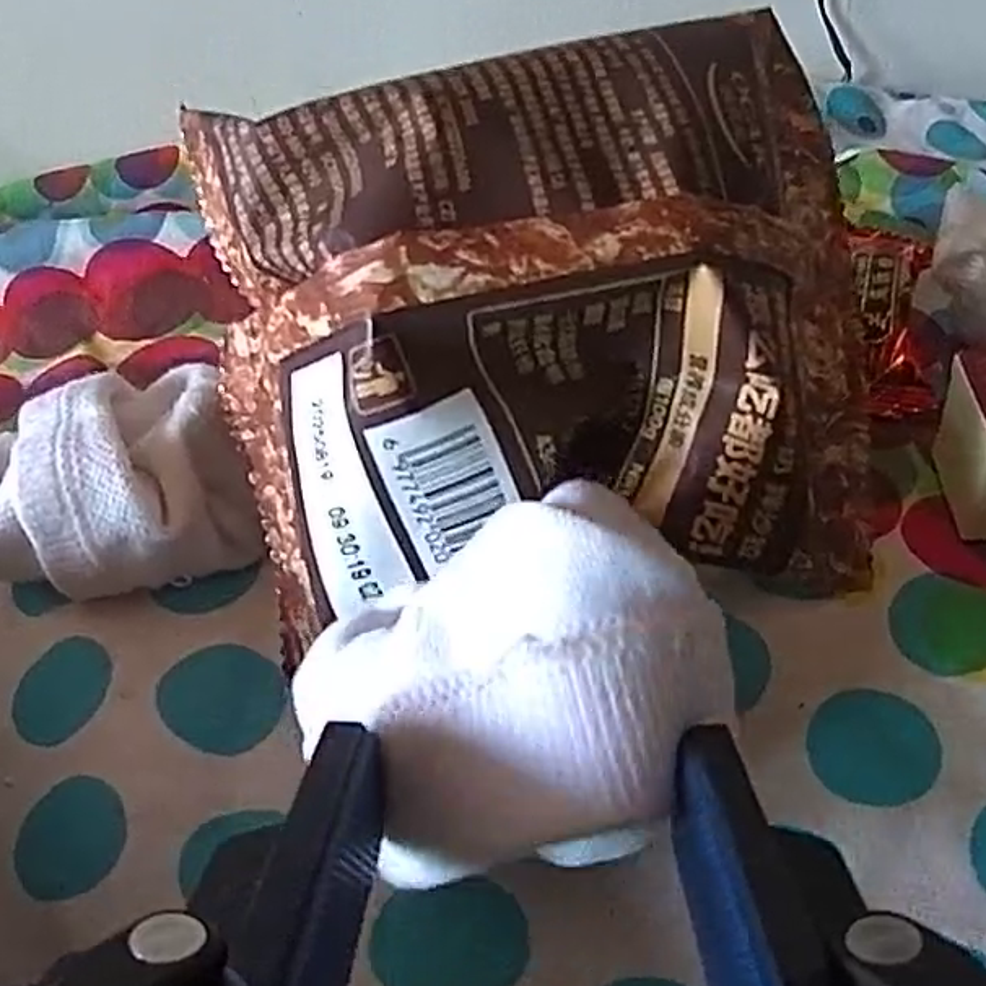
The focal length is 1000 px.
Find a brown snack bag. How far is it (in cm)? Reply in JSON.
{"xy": [508, 279], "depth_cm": 14.8}
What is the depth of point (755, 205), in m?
0.166
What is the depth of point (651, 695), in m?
0.112
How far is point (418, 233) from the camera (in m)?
0.148
